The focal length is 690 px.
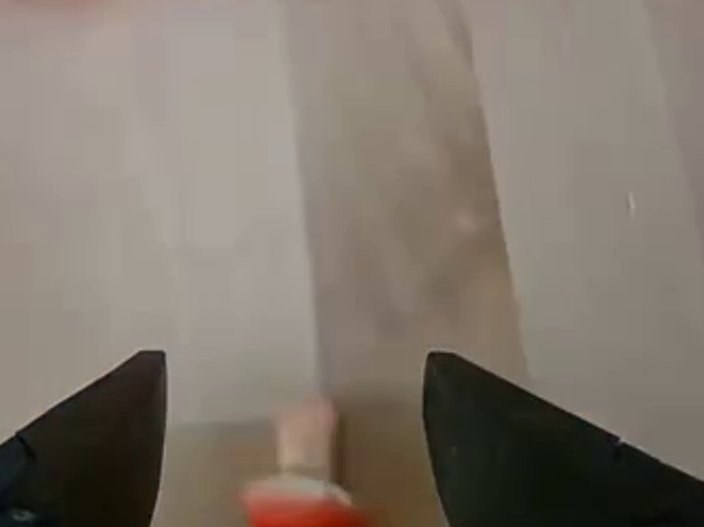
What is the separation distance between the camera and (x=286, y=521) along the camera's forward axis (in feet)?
0.46

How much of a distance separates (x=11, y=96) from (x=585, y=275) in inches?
6.16

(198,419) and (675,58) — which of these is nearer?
(198,419)

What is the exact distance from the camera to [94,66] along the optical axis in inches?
7.08

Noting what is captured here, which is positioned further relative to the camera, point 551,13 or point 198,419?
point 551,13

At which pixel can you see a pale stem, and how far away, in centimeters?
(307, 443), 16.3 centimeters

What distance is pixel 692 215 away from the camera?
7.12 inches

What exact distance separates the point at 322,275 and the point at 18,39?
0.11 metres

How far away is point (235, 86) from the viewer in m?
0.18

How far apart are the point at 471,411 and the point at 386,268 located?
8.6cm

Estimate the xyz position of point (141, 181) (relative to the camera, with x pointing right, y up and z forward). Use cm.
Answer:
(-5.6, 2.2, 17.5)

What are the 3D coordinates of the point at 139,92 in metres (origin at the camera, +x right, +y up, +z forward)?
(-0.058, 0.046, 0.179)

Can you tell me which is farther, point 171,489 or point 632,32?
point 632,32

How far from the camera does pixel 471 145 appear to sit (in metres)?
0.18

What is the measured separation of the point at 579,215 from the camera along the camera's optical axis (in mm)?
179

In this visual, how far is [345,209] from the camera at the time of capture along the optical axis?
17.6cm

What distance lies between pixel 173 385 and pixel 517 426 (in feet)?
0.35

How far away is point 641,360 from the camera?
174mm
